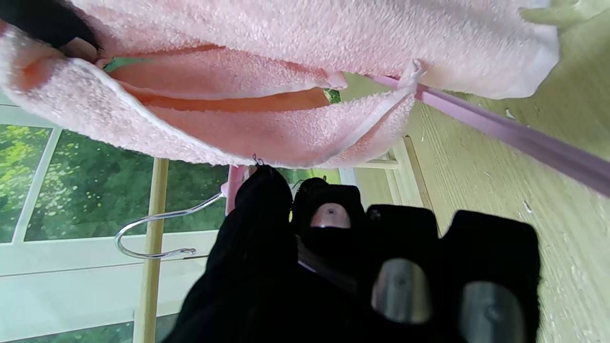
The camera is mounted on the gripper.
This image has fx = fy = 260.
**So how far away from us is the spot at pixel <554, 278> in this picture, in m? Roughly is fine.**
0.22 m

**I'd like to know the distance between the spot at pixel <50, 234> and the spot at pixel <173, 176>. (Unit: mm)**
208 mm

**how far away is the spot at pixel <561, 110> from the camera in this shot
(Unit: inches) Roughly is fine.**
8 in

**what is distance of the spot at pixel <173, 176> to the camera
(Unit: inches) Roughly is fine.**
21 in

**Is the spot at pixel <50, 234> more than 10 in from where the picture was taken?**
yes

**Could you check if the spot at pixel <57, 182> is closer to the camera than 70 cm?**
yes

